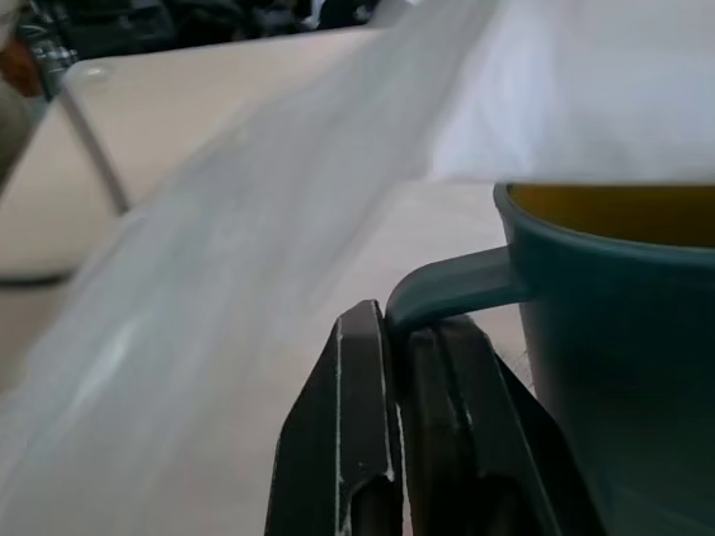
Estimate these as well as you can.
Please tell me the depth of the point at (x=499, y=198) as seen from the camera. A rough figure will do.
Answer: 0.08 m
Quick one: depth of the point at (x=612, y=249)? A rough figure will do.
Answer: 0.06 m
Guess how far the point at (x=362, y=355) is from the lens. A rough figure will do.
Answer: 0.07 m
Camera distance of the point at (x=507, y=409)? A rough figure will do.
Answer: 0.07 m
